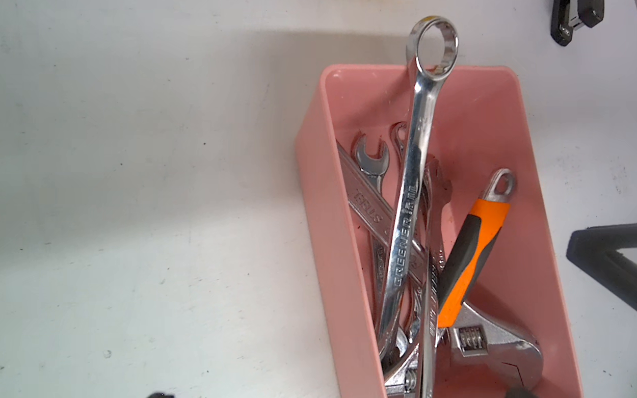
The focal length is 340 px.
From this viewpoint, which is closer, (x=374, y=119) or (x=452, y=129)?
(x=374, y=119)

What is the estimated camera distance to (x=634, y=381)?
1.229ft

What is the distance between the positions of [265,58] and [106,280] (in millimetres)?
177

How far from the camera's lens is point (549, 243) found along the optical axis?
231mm

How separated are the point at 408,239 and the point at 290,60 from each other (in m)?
0.159

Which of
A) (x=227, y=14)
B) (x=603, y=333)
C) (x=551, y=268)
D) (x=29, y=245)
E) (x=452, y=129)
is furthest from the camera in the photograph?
(x=603, y=333)

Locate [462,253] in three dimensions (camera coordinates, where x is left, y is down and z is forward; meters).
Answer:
(-0.105, 0.037, 0.240)

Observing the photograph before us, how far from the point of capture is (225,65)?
25.6 cm

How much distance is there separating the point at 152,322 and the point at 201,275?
37 millimetres

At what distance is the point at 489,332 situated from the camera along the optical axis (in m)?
0.247

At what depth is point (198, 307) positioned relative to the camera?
0.224 m

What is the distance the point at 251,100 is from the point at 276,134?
2.9 cm

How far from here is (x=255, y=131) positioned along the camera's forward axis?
0.256 metres

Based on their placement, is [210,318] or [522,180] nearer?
[210,318]

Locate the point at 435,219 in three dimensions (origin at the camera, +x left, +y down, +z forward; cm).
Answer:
(-10.3, 1.7, 29.3)

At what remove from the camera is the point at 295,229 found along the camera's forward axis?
254 mm

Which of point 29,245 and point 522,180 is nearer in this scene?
point 29,245

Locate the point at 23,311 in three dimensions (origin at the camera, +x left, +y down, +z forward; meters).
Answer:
(0.158, 0.057, 0.195)

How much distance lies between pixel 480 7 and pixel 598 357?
39.0 cm

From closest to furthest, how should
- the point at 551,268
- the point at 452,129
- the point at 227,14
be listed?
the point at 551,268 < the point at 227,14 < the point at 452,129

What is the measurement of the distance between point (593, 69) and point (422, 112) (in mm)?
398

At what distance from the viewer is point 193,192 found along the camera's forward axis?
23.4 centimetres

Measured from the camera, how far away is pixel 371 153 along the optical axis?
0.937 feet
